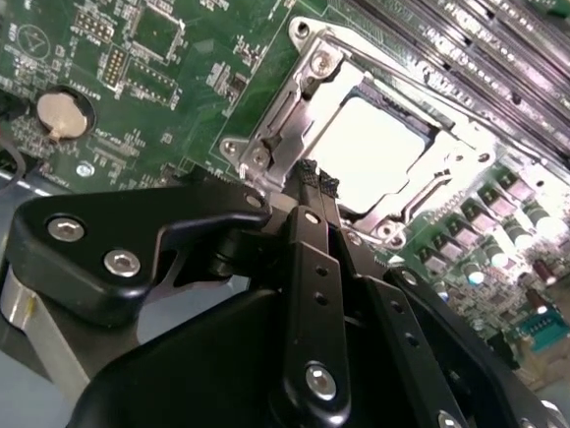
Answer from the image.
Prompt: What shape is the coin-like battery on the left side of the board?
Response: It is a flat, round disc.

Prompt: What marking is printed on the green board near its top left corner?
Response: A triangle inside a circle

Prompt: Point <520, 275> and the spot @ <295, 101>: which is further from the camera?
Response: point <520, 275>

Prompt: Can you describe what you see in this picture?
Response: Your black gripper is reaching over a green circuit board, with its fingertips beside a metal-framed processor socket that has a bright, glaring centre.

